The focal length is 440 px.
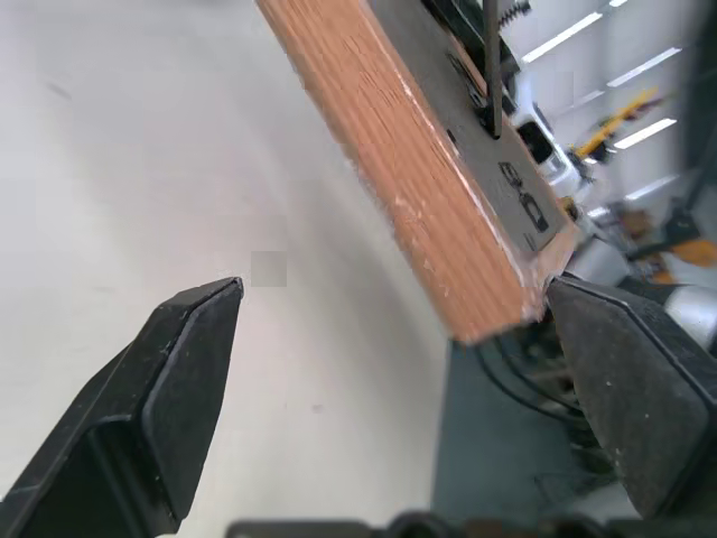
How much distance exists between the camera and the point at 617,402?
0.08 m

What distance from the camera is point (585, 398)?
0.09 m

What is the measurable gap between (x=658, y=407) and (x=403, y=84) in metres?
0.10

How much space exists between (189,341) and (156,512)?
0.086ft

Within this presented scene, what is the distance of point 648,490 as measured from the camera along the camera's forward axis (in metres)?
0.07

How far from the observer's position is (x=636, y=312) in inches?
3.05

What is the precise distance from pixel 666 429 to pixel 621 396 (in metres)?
0.01

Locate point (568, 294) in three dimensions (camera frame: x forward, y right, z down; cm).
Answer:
(9.7, 4.6, 0.5)

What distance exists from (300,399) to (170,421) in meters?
0.14

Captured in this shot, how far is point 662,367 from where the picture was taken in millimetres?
67

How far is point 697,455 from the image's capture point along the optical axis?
61 mm

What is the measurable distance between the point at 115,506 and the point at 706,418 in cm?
8.2

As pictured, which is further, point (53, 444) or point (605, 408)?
point (605, 408)

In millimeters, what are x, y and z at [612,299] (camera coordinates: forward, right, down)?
(83, 48, 6)

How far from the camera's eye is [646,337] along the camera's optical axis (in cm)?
7.2

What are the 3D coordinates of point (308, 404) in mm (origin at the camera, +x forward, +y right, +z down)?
(209, -24, 63)

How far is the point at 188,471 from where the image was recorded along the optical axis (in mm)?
72

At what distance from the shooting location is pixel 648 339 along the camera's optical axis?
7.2 centimetres
